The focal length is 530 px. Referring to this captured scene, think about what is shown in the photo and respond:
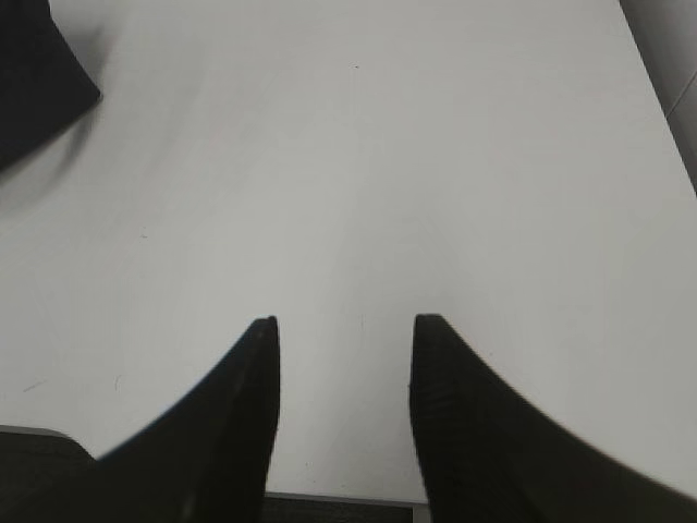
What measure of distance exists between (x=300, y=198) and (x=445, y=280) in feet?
0.43

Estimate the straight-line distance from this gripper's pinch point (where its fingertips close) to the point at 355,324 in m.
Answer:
0.24

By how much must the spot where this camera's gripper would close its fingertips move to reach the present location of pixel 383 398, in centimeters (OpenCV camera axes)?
(2.2, 7.3, 21.5)

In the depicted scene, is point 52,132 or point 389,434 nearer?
point 389,434

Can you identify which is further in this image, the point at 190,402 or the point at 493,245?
the point at 493,245

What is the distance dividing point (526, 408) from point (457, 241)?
12.96 inches

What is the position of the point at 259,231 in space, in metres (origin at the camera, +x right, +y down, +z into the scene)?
(-0.069, -0.008, 0.404)

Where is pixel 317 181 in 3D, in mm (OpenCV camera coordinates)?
(-27, -49, 435)

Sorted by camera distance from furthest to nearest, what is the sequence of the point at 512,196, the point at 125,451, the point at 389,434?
1. the point at 512,196
2. the point at 389,434
3. the point at 125,451

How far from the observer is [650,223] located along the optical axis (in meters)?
0.42

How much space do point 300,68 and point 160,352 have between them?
0.30 metres

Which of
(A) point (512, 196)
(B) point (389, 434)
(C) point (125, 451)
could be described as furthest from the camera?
(A) point (512, 196)

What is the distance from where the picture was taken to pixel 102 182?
0.42 meters

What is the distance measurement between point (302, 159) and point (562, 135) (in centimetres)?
23.0

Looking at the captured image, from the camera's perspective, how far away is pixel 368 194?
42.9cm

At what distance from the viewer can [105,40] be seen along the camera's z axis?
1.712ft

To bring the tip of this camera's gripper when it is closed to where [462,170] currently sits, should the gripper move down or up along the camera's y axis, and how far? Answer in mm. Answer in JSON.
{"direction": "up", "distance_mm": 85}

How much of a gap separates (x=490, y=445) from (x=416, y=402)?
0.143 ft

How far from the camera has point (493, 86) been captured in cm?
50.8

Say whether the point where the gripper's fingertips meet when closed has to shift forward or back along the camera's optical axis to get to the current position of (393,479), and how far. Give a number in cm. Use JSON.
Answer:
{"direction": "forward", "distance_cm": 18.9}

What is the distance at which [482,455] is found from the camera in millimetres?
71

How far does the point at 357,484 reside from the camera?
30.8 centimetres

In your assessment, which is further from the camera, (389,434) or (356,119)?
(356,119)

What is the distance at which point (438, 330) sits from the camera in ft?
0.36

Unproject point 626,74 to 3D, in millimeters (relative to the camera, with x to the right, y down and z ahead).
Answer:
(269, -163, 525)

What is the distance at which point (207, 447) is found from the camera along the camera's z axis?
71mm

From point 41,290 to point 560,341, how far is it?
355 mm
